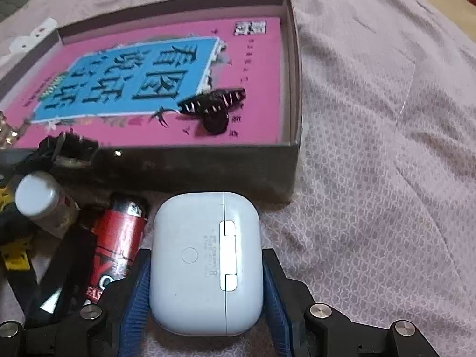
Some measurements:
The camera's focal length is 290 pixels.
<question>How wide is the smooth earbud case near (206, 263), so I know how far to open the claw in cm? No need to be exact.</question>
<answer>4 centimetres</answer>
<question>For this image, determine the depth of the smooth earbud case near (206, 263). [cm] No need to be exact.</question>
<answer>10 centimetres</answer>
